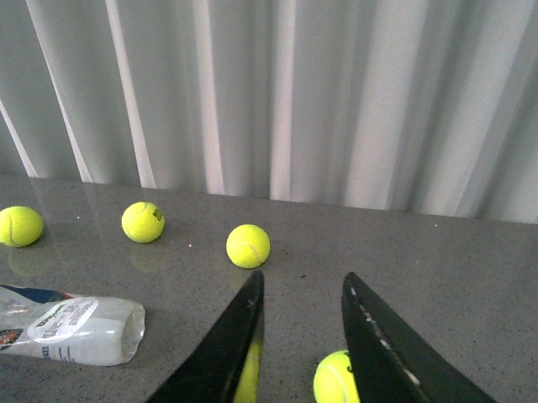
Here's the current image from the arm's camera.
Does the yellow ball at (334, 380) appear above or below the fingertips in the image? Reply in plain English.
The yellow ball at (334, 380) appears below the fingertips in the image.

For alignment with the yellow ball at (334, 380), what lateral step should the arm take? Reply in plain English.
With respect to the gripper tips, the lateral displacement of the yellow ball at (334, 380) is 5.3 centimeters right.

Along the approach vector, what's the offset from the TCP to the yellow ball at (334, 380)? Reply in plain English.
In the gripper's forward direction, the gap from the tips to the yellow ball at (334, 380) measures 11.4 centimeters.

